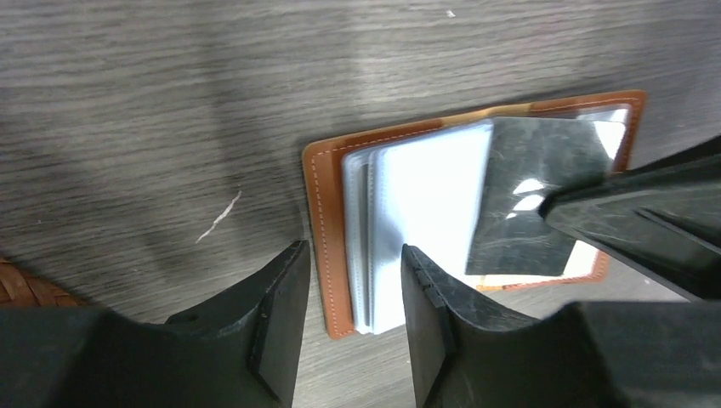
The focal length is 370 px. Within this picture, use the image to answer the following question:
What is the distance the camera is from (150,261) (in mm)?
134

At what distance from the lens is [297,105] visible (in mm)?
128

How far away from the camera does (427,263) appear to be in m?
0.117

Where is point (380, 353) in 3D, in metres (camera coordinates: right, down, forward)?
(0.011, 0.084, 0.207)

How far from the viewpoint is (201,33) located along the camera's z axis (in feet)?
0.355

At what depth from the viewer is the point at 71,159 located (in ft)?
0.362

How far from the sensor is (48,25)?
95 millimetres

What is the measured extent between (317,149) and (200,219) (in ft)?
0.164

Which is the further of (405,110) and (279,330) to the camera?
(405,110)

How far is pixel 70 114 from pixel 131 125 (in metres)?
0.015

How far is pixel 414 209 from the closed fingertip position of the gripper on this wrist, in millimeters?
32

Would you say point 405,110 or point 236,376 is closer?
point 236,376

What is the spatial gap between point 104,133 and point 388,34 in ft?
0.320

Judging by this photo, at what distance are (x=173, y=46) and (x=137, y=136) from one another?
30 mm

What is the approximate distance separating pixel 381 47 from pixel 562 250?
0.136 m

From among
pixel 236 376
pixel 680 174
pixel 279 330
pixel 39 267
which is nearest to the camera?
pixel 236 376

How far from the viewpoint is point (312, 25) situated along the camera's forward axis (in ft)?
0.387

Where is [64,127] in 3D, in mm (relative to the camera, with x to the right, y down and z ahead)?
(-87, -22, 106)

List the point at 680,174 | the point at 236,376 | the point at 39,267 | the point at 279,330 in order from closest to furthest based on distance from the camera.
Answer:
the point at 236,376
the point at 279,330
the point at 39,267
the point at 680,174

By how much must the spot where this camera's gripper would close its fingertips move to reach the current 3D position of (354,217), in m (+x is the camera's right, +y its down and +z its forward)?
(0.001, -0.013, 0.002)

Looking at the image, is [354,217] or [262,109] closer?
[262,109]

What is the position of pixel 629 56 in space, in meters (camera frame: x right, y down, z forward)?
(0.129, -0.071, 0.174)

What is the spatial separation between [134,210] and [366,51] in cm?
9.7

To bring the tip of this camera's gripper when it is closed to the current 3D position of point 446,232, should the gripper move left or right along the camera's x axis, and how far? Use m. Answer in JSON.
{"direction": "right", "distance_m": 0.043}

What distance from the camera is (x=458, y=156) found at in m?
0.154

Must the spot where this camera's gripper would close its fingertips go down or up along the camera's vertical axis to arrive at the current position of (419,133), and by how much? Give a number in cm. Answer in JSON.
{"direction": "up", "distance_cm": 4.7}

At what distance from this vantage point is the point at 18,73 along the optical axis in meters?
0.097
